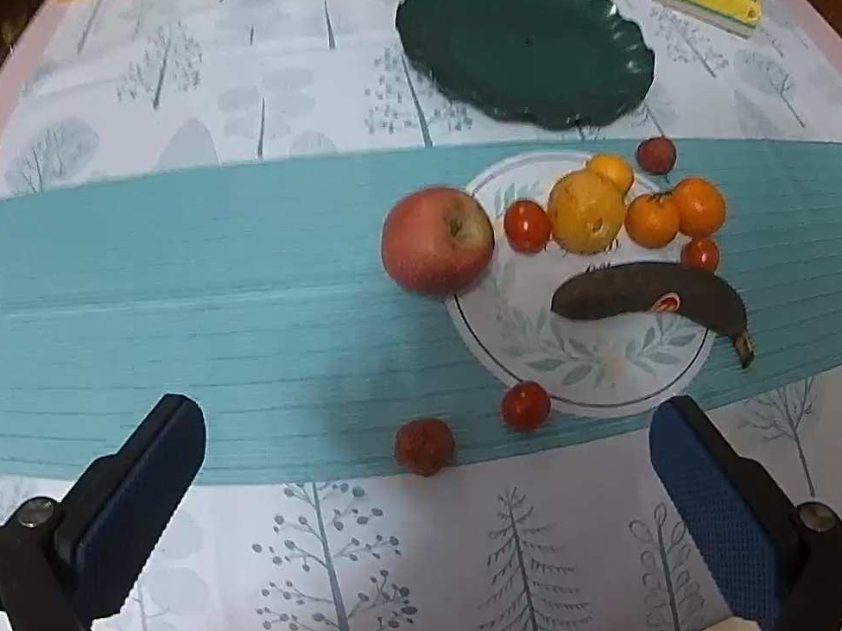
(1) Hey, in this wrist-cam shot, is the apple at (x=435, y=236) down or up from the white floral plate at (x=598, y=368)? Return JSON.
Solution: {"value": "up"}
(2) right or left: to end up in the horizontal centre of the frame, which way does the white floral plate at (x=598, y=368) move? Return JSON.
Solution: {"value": "left"}
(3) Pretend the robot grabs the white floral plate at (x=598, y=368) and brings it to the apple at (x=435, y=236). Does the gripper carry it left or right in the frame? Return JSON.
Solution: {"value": "left"}
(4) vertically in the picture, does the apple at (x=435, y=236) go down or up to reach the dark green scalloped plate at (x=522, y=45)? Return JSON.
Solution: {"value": "up"}
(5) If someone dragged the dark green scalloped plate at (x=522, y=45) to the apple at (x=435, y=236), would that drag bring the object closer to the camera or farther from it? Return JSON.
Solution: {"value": "closer"}
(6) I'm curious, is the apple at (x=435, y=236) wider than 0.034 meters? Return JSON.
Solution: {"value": true}
